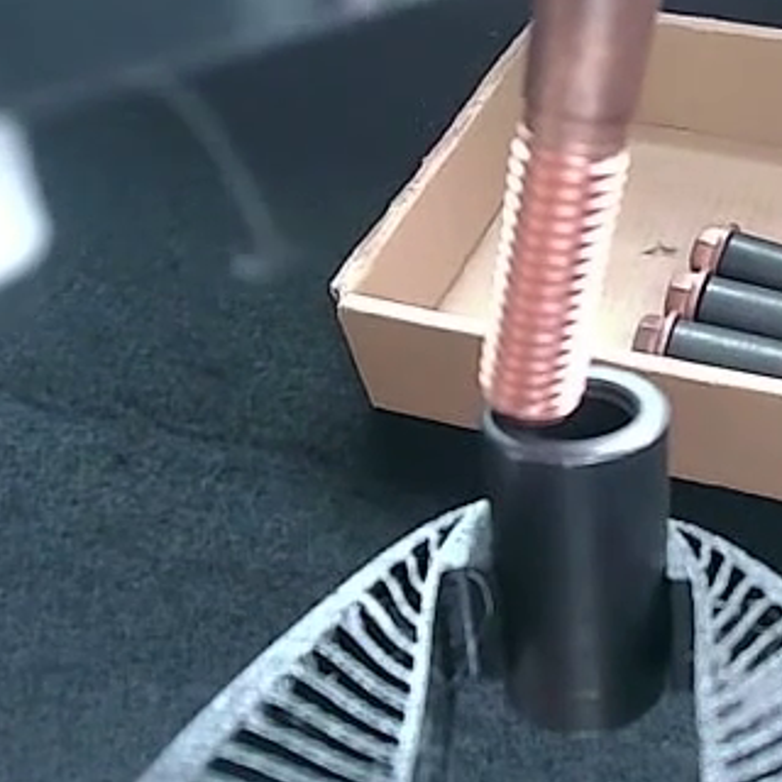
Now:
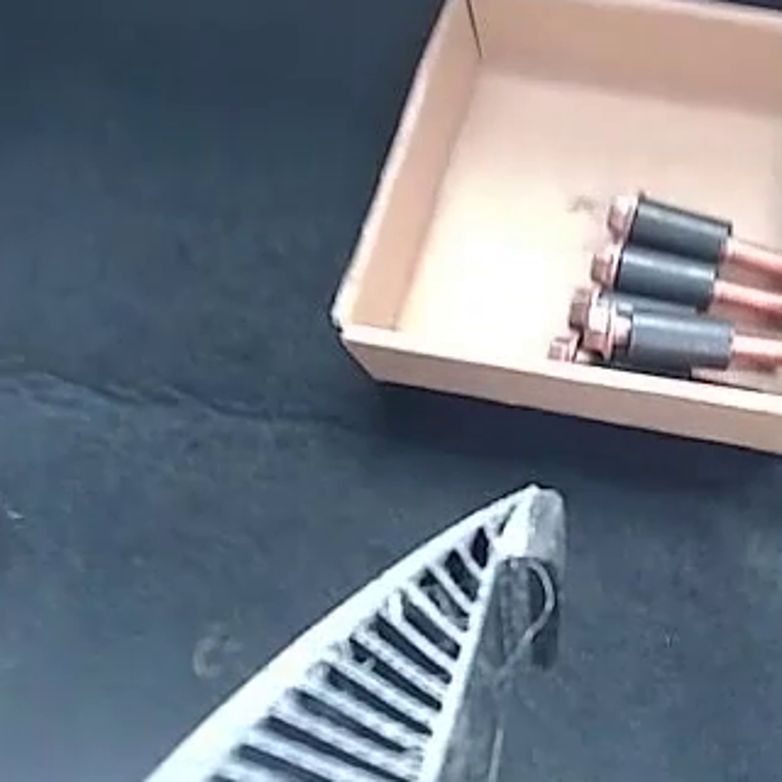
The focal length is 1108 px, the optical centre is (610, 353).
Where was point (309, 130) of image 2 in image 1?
[351, 168]
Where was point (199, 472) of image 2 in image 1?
[115, 494]
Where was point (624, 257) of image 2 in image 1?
[708, 287]
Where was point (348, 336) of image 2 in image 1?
[349, 304]
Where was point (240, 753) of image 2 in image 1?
on the gripper
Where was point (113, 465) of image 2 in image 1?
[8, 477]
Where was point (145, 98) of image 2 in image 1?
[178, 131]
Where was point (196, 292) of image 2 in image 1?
[176, 304]
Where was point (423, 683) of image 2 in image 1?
on the gripper
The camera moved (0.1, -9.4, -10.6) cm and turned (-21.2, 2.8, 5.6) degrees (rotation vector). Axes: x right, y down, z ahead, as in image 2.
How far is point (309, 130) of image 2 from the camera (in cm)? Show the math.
Same point in image 1: (351, 168)
Lens distortion: small
Corrected for the turn = (351, 168) rotated by (21.2, -2.8, -5.6) degrees = (209, -274)
Disparity in y = -274 - 130 = -404 px
Pixels from centre = -274 - 353 = -627 px
Depth = (focal length × move down - pixels from centre × move ahead) / disparity = (1108 × (-9.4) - (-627) × (-10.6)) / (-404) = (-10415.2 - 6646.2) / (-404) = -17061.4 / (-404) = 42.2 cm
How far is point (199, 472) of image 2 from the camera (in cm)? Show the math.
Same point in image 1: (115, 494)
Lens distortion: small
Corrected for the turn = (115, 494) rotated by (21.2, -2.8, -5.6) degrees = (37, 130)
Disparity in y = 130 - 472 = -342 px
Pixels from centre = 130 - 353 = -223 px
Depth = (focal length × move down - pixels from centre × move ahead) / disparity = (1108 × (-9.4) - (-223) × (-10.6)) / (-342) = (-10415.2 - 2363.8) / (-342) = -12779 / (-342) = 37.4 cm
